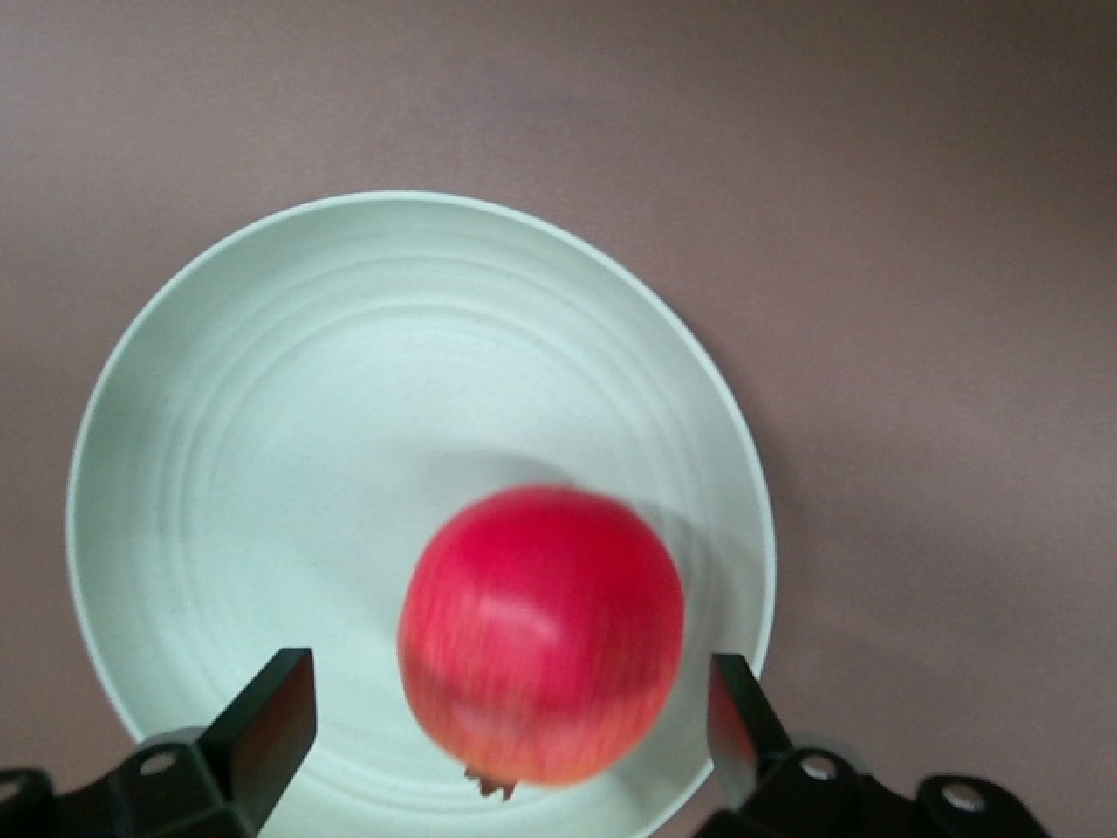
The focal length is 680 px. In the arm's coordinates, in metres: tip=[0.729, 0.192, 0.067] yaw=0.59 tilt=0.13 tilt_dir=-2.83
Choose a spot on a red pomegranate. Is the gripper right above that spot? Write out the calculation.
Red pomegranate: at (543, 632)
Spot straight below the gripper: (518, 667)
Gap right in the picture ≈ 0.007 m
Gap up in the picture ≈ 0.011 m
Picture right, in the arm's axes = (cos(yaw), sin(yaw)) = (cos(0.59), sin(0.59)) = (0.831, 0.556)
Picture up, in the arm's axes = (-sin(yaw), cos(yaw)) = (-0.556, 0.831)
Move = gap right · picture right + gap up · picture up = 0.007 · (0.831, 0.556) + 0.011 · (-0.556, 0.831) = (0.000, 0.013) m
Goal = tip + move = (0.729, 0.192) + (0.000, 0.013) = (0.729, 0.205) m
Distance to move = √(0.000² + 0.013²) = 0.013 m
Lined up (within 0.02 m)? 0.013 < 0.02, so yes
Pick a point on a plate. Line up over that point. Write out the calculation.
Plate: at (349, 419)
Spot straight below the gripper: (518, 667)
Gap right in the picture ≈ -0.070 m
Gap up in the picture ≈ 0.055 m
Picture right, in the arm's axes = (cos(yaw), sin(yaw)) = (cos(0.59), sin(0.59)) = (0.831, 0.556)
Picture up, in the arm's axes = (-sin(yaw), cos(yaw)) = (-0.556, 0.831)
Move = gap right · picture right + gap up · picture up = -0.070 · (0.831, 0.556) + 0.055 · (-0.556, 0.831) = (-0.089, 0.007) m
Goal = tip + move = (0.729, 0.192) + (-0.089, 0.007) = (0.640, 0.199) m
Distance to move = √((-0.089)² + 0.007²) = 0.089 m
Lined up before moving (within 0.02 m)? 0.089 ≥ 0.02, so no
